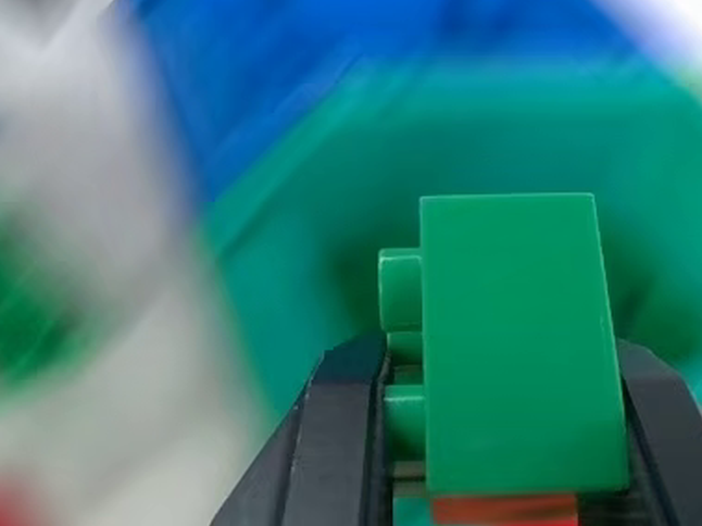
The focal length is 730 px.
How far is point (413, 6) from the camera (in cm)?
30.9
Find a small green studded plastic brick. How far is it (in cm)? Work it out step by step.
Location: (523, 410)
Edges: (484, 197), (517, 494)
Apparent span = √((517 − 484)² + (494 − 197)²) = 299 px
True span ≈ 3.2 cm
Depth = focal length × true span / apparent span = 730 × 3.2 / 299 = 7.8 cm
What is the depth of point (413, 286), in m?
0.09
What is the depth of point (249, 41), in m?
0.28
